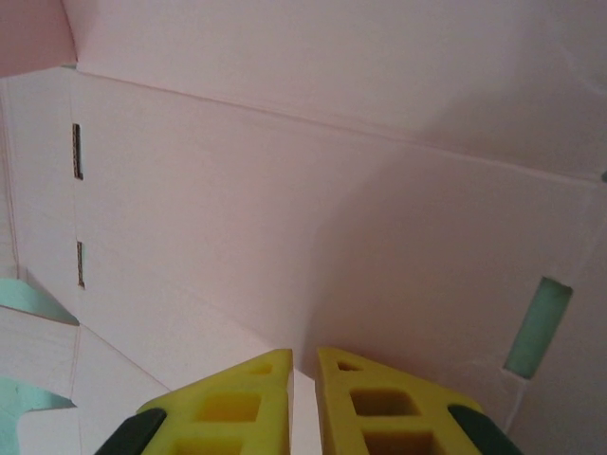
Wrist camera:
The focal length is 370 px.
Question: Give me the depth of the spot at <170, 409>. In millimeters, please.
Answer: 63

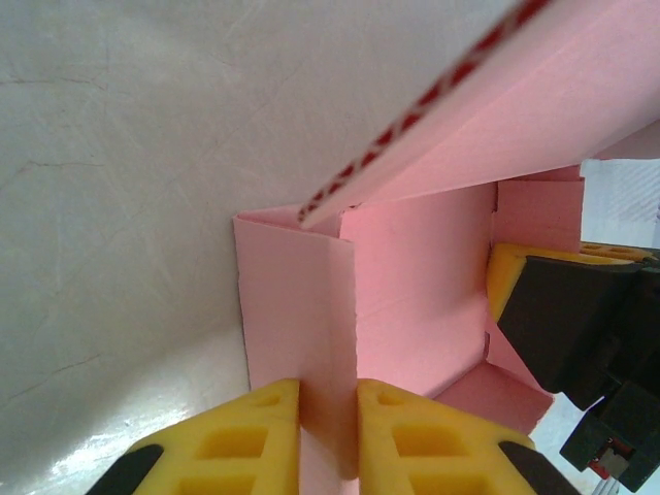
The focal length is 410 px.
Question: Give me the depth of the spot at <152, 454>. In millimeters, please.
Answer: 61

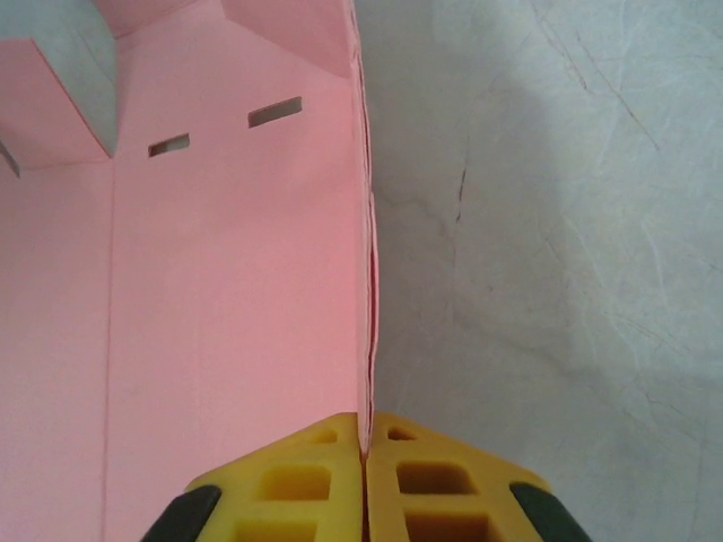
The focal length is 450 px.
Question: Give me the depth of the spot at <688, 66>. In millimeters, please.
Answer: 141

